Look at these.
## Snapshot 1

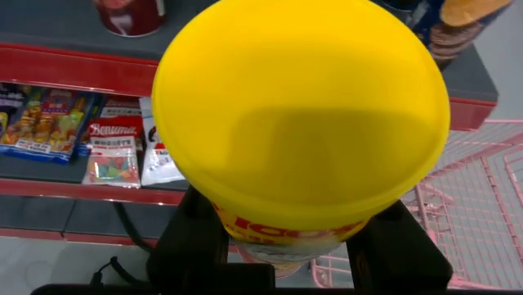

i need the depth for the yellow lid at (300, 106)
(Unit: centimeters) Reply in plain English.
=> From where the picture was taken, the yellow lid at (300, 106) is about 6.5 cm away.
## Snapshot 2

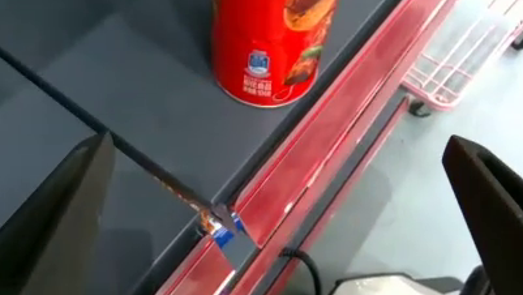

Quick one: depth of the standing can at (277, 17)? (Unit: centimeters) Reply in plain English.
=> The scene depth at the standing can at (277, 17) is 19.8 cm.
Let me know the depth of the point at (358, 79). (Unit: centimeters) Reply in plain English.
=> From the look of it, the point at (358, 79) is 28.2 cm from the camera.
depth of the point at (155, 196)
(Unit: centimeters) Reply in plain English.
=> The point at (155, 196) sits 21.9 cm from the camera.
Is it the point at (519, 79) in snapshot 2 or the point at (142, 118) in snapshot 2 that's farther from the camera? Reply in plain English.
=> Ranking the point at (519, 79) in snapshot 2 and the point at (142, 118) in snapshot 2 by depth, the farther comes out as the point at (519, 79) in snapshot 2.
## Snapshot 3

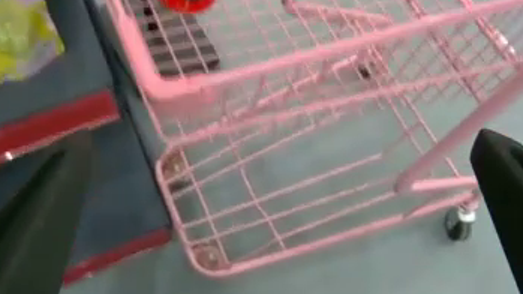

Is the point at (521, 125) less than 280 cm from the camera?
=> yes
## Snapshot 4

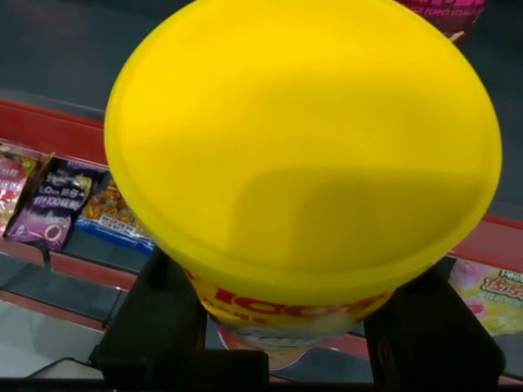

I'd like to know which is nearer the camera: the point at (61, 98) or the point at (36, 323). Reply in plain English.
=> Comparing how far the point at (61, 98) and the point at (36, 323) are from the camera, the nearer is the point at (61, 98).
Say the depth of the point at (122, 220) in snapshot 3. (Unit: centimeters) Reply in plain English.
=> The point at (122, 220) in snapshot 3 appears at a camera distance of 93.4 cm.
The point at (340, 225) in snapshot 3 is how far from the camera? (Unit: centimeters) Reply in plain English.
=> The z-distance from the camera to the point at (340, 225) in snapshot 3 is 104.3 cm.
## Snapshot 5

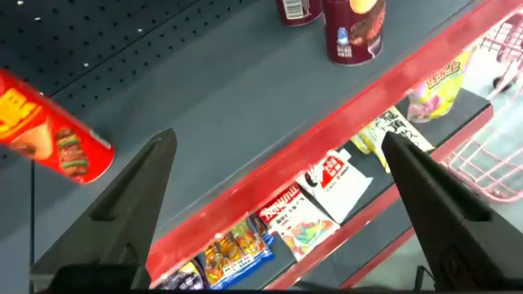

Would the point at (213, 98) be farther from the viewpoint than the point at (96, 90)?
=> no
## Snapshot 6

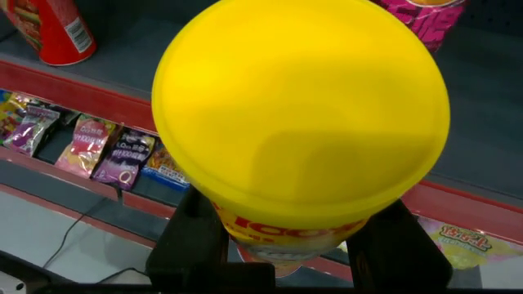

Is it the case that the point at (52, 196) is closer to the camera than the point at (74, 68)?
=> no
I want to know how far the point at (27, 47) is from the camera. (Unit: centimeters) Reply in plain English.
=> In camera coordinates, the point at (27, 47) has a depth of 34.7 cm.
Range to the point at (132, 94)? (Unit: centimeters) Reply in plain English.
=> The camera's distance to the point at (132, 94) comes out to 30.3 cm.
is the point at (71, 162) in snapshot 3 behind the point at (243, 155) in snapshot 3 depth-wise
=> no
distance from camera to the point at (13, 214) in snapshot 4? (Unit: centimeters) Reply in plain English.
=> The point at (13, 214) in snapshot 4 appears at a camera distance of 66.9 cm.
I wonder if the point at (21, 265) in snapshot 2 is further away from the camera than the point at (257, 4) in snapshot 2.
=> no
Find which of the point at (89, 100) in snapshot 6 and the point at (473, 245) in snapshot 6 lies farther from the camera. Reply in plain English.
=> Comparing how far the point at (89, 100) in snapshot 6 and the point at (473, 245) in snapshot 6 are from the camera, the farther is the point at (473, 245) in snapshot 6.
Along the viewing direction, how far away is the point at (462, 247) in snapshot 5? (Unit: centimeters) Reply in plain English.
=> The scene depth at the point at (462, 247) in snapshot 5 is 7.7 cm.
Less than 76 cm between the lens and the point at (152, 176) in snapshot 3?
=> no
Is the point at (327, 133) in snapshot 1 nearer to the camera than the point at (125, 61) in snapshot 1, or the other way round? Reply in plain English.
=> Out of the point at (125, 61) in snapshot 1 and the point at (327, 133) in snapshot 1, closest to the camera is the point at (327, 133) in snapshot 1.
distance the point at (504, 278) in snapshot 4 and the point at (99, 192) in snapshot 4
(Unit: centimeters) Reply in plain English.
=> Straight-line distance, the point at (504, 278) in snapshot 4 to the point at (99, 192) in snapshot 4: 68.0 cm.
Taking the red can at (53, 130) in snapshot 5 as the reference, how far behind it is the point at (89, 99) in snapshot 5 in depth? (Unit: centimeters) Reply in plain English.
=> From the viewpoint, the point at (89, 99) in snapshot 5 is farther than the red can at (53, 130) in snapshot 5 by approximately 14.6 cm.
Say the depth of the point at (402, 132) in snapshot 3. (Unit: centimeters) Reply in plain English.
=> The point at (402, 132) in snapshot 3 appears at a camera distance of 114.0 cm.
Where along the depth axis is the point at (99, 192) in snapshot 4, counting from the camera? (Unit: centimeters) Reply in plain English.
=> The depth of the point at (99, 192) in snapshot 4 is 67.1 cm.
